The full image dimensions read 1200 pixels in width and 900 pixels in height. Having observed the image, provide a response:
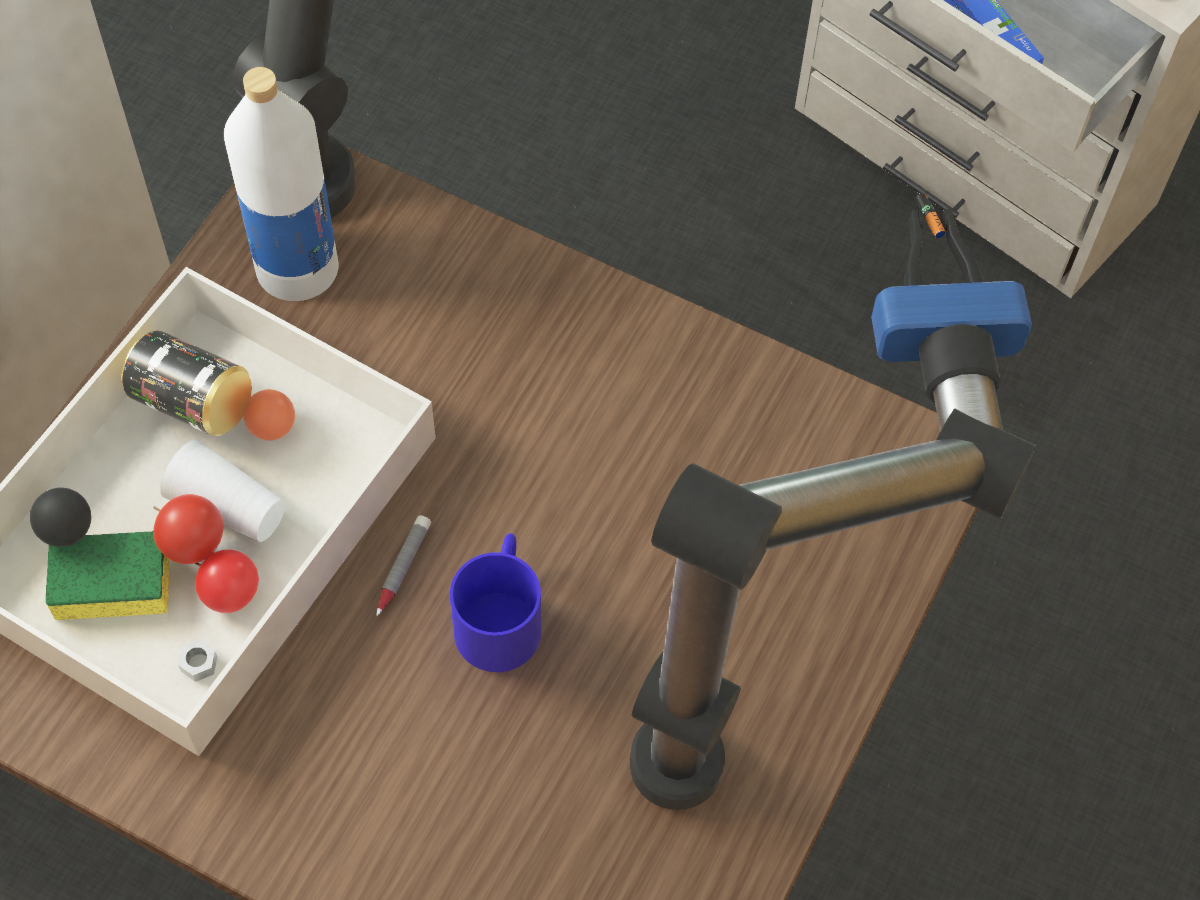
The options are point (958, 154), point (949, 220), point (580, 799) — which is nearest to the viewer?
point (949, 220)

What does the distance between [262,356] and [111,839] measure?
3.212 ft

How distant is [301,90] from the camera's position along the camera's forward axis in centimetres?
198.3

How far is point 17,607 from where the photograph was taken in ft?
6.344

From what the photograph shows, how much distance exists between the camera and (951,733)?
284.7cm

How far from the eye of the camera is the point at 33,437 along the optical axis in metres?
2.569

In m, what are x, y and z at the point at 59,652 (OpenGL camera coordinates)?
(-0.499, -0.187, -1.844)

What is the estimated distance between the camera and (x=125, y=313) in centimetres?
265.5

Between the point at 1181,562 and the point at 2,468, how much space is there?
169.3 centimetres

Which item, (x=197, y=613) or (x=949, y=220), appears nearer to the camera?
(x=949, y=220)

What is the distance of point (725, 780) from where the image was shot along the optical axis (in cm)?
186.8

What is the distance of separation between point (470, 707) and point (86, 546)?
401 millimetres

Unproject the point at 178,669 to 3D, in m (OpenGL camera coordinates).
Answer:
(-0.402, -0.209, -1.906)

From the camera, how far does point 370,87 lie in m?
3.381

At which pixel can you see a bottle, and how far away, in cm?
(281, 190), 194.0 cm

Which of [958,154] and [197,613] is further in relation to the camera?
[958,154]

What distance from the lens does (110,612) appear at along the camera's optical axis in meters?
1.920

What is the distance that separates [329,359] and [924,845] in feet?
4.018

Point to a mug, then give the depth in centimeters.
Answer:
(496, 608), 194.2 centimeters
